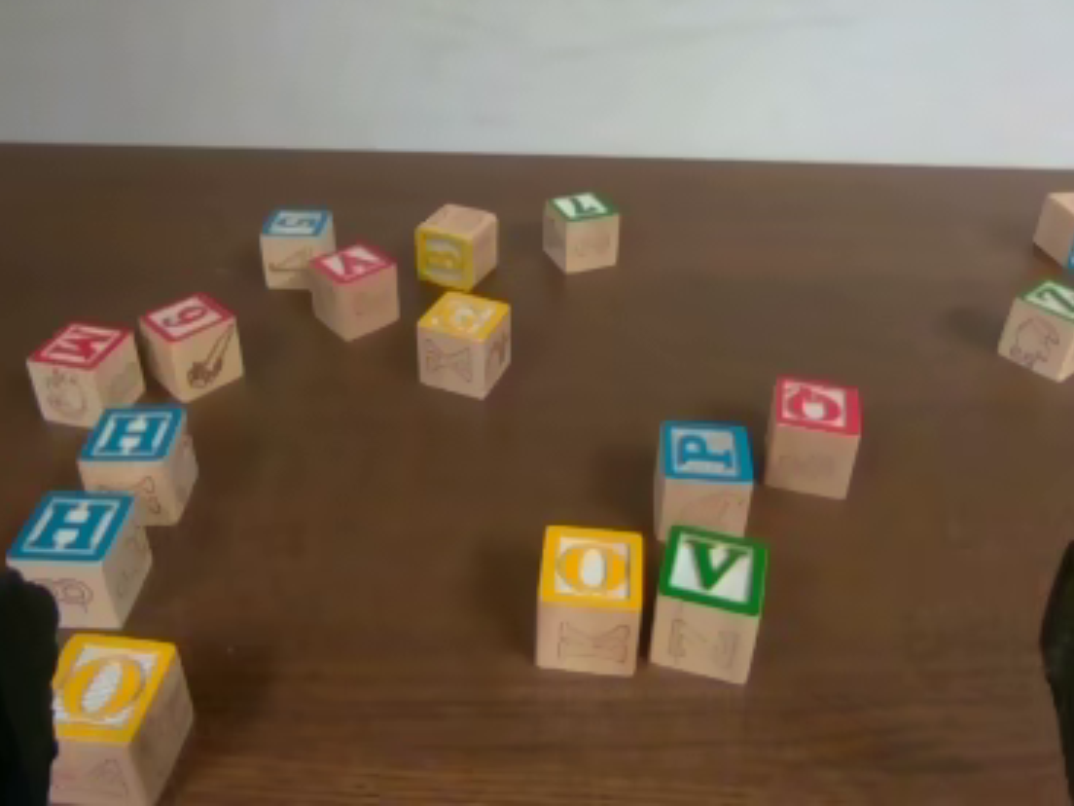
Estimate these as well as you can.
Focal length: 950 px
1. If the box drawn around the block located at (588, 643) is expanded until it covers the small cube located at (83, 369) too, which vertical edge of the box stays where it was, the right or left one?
right
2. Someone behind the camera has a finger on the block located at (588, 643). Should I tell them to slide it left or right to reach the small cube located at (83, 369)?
left
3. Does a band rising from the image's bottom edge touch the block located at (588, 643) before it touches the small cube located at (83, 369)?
yes
